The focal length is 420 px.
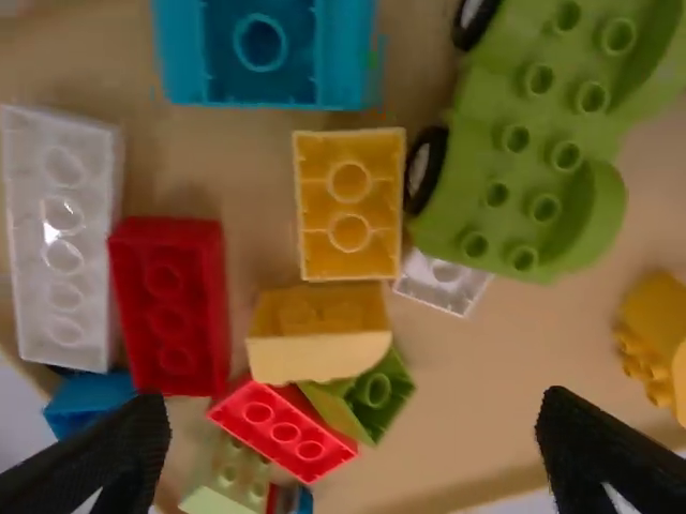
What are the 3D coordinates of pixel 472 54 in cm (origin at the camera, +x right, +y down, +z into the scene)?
(3.3, -5.6, 11.3)

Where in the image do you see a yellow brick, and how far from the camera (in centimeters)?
(349, 239), 13.6 centimeters

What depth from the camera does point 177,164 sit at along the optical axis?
144 millimetres

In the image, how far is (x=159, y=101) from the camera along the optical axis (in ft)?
0.44

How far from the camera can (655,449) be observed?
0.07 meters

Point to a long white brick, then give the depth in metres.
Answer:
(59, 237), 0.141 metres

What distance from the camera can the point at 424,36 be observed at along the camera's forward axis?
0.427 ft

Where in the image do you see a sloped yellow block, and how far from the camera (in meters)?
[321, 335], 0.142 meters

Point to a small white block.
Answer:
[442, 282]

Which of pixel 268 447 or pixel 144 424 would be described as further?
pixel 268 447

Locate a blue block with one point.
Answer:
[257,48]

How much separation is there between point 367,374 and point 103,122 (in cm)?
13.0

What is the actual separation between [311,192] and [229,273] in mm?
55

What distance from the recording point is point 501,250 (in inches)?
5.11

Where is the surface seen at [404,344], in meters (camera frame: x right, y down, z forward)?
(0.023, 0.036, 0.184)

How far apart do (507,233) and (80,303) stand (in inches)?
5.95

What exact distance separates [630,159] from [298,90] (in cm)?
12.2

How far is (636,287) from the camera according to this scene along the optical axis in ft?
0.57

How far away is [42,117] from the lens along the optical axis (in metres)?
0.12

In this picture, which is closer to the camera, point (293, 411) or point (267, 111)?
point (267, 111)

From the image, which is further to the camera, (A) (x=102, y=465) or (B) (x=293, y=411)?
(B) (x=293, y=411)

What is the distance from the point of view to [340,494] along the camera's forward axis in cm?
22.7

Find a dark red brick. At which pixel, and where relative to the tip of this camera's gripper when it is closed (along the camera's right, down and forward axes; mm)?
[169,306], offset (-63, -19, 49)
